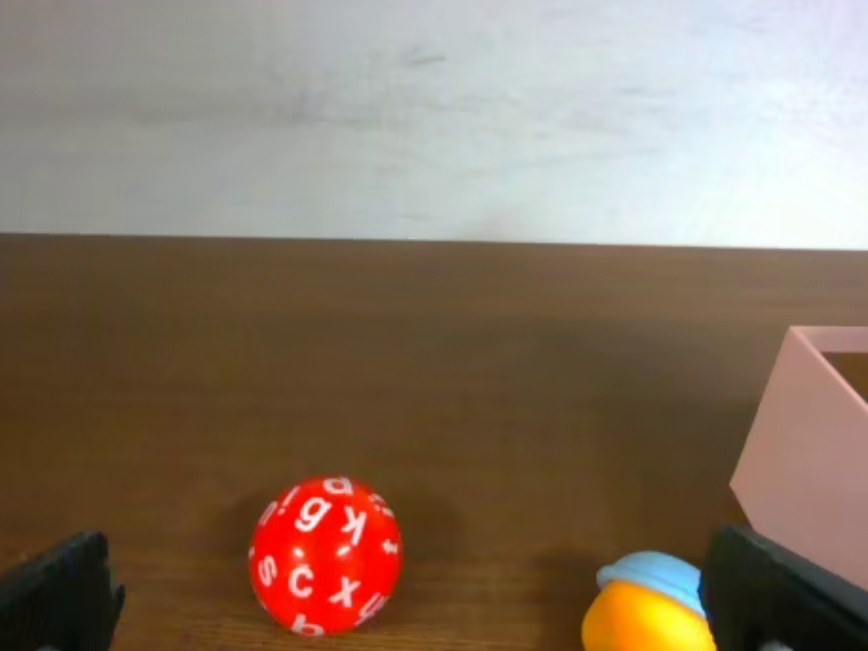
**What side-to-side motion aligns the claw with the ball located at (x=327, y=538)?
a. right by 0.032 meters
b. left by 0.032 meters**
b. left by 0.032 meters

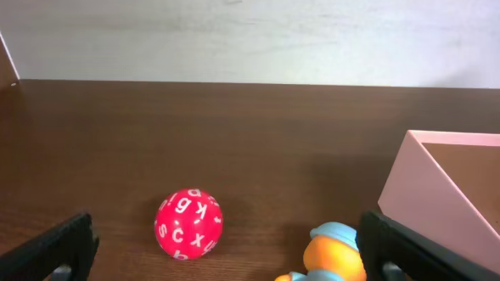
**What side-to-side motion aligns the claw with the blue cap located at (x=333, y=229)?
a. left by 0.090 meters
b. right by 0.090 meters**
b. right by 0.090 meters

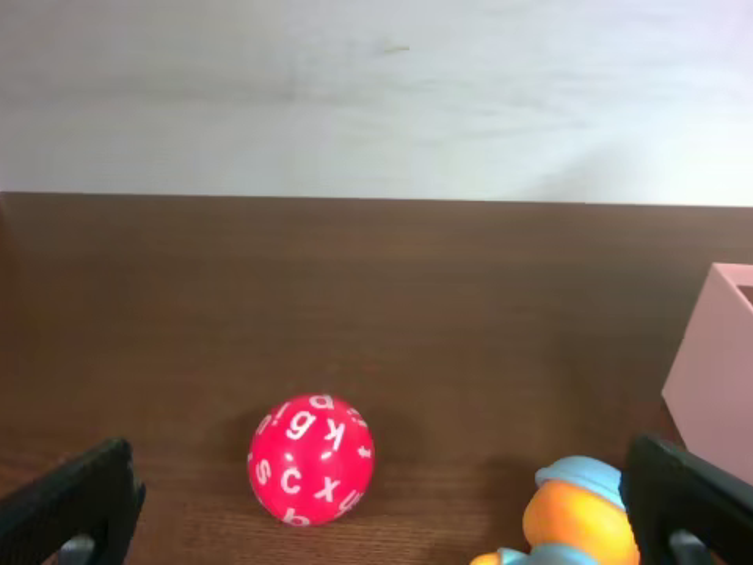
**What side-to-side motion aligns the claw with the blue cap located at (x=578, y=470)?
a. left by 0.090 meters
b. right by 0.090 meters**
b. right by 0.090 meters

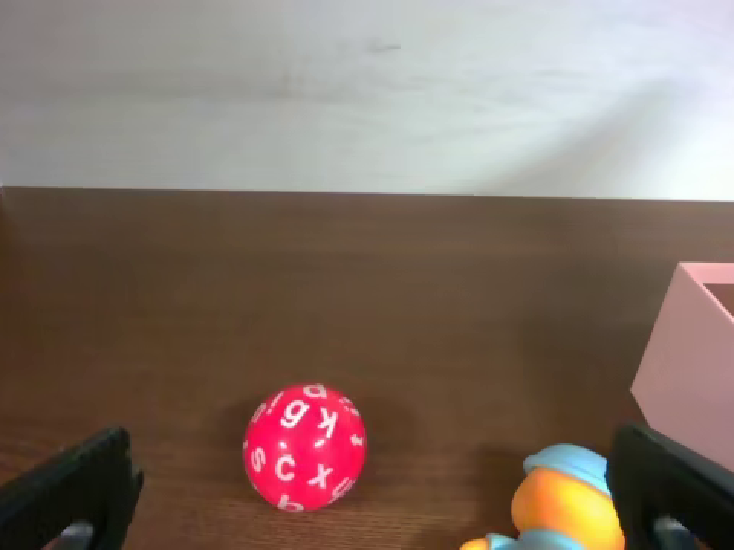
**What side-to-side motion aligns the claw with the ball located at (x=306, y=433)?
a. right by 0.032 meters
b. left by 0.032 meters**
b. left by 0.032 meters

